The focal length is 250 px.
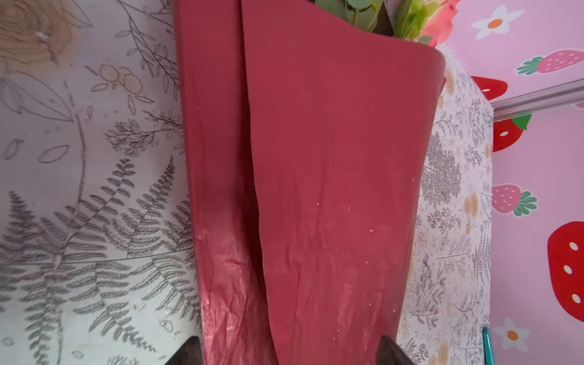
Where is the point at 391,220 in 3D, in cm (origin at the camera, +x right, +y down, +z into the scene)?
(9.2, 3.4, 23.3)

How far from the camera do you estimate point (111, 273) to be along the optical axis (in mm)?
127

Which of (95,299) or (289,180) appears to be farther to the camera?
(289,180)

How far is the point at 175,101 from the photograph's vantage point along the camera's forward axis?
15.4 centimetres

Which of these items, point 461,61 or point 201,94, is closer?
point 201,94

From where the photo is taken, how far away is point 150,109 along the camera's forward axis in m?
0.145

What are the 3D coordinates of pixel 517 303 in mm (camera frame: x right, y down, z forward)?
(493, 248, 537)

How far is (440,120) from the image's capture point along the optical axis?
1.315 ft

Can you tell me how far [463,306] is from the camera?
0.430 metres

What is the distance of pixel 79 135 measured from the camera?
0.125 meters

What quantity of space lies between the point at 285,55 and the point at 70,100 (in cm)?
11.8

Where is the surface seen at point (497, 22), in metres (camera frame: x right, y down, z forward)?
(0.329, -0.237, 0.428)

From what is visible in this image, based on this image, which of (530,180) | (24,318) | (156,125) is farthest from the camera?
(530,180)

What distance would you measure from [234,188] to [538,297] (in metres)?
0.695

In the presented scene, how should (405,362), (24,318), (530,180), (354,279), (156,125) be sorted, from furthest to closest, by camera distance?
(530,180)
(354,279)
(156,125)
(24,318)
(405,362)

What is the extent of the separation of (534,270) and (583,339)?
125mm

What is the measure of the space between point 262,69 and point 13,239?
0.144m

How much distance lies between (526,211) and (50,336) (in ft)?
2.556

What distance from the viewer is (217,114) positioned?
0.147m

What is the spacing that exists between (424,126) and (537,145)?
0.534 meters

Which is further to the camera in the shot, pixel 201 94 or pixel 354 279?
pixel 354 279

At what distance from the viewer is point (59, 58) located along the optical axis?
0.405 feet

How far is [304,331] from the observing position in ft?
0.578
